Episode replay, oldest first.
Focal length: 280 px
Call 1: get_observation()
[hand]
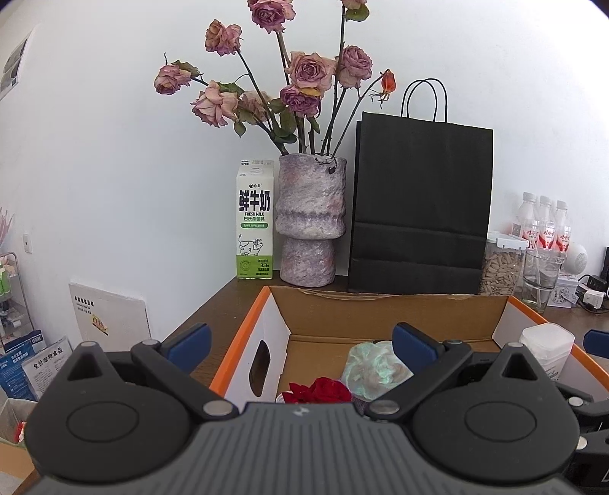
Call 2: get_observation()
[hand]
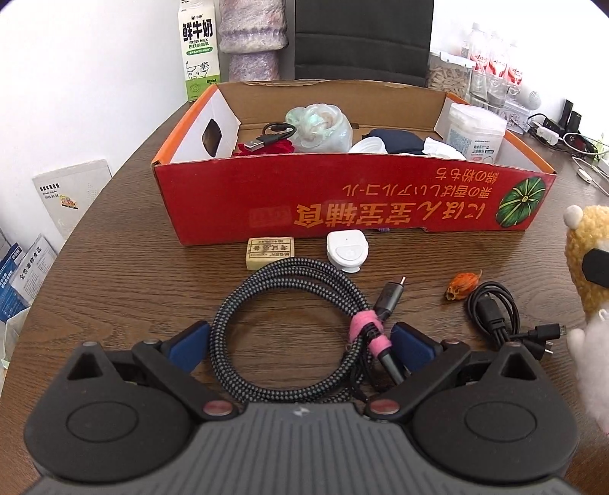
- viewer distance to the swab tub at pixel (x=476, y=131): 21.6 centimeters.
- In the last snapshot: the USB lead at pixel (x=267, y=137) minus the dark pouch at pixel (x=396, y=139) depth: -5.1 centimeters.
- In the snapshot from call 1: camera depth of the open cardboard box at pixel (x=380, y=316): 32.8 centimeters.
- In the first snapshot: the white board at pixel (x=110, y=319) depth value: 79.5 centimeters.
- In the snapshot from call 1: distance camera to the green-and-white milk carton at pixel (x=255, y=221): 53.0 centimeters.
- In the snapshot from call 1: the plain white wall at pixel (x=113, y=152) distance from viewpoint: 65.4 centimeters.
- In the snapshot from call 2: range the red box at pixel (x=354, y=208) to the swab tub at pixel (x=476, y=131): 16.0 centimeters.
